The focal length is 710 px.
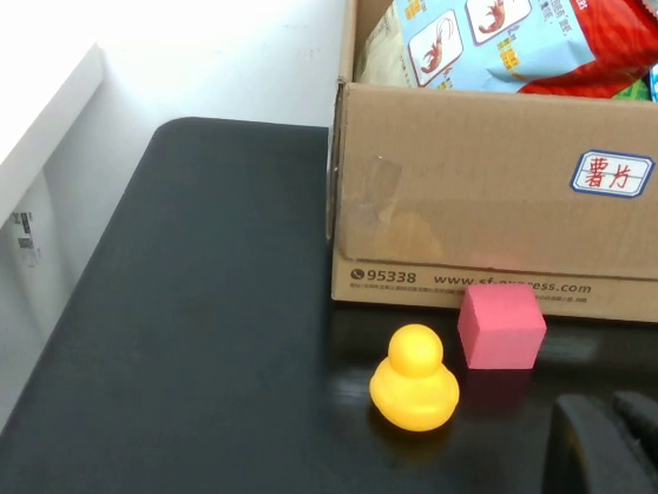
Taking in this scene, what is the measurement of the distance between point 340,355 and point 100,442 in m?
0.137

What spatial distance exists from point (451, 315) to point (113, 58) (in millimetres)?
402

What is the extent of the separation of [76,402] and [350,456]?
14.8 cm

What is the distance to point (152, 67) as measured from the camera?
65.3 cm

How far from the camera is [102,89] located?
2.198 ft

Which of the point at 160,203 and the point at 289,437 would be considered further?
the point at 160,203

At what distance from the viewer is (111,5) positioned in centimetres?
62.1

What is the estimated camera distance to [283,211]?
522mm

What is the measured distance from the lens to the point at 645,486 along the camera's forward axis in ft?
0.270

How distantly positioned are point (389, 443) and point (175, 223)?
0.233 meters

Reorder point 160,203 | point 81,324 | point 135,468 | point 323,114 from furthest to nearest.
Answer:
point 323,114 > point 160,203 > point 81,324 > point 135,468

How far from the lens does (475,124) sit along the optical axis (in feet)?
1.141

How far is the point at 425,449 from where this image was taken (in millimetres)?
362

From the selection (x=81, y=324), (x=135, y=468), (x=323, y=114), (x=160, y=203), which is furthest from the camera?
(x=323, y=114)

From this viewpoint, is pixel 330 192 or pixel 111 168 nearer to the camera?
pixel 330 192

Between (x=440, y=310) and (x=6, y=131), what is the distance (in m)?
0.337

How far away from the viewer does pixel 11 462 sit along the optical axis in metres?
0.346

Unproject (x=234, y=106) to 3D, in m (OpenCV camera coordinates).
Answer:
(-0.089, -0.131, 0.668)

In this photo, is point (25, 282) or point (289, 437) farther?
point (25, 282)

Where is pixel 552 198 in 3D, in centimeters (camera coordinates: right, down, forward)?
(11.6, -2.5, 37.4)

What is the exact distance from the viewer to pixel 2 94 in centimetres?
56.3

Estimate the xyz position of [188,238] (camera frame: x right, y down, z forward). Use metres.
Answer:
(-0.097, -0.006, 0.492)

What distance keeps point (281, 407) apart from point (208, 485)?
0.058 meters
